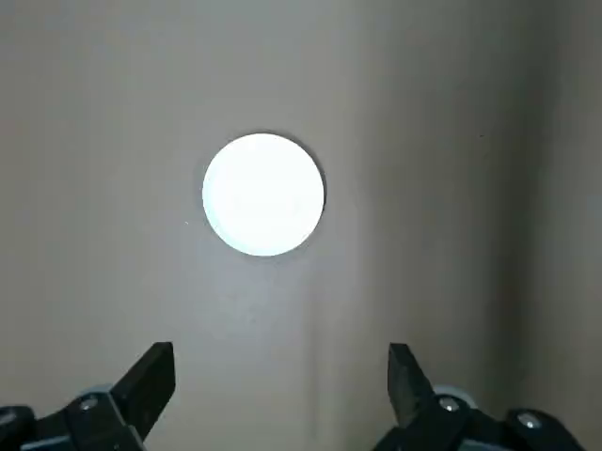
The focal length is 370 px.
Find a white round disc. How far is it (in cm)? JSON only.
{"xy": [261, 183], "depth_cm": 56.4}
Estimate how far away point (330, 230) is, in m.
0.57
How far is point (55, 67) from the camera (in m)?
0.56
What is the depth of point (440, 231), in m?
0.57
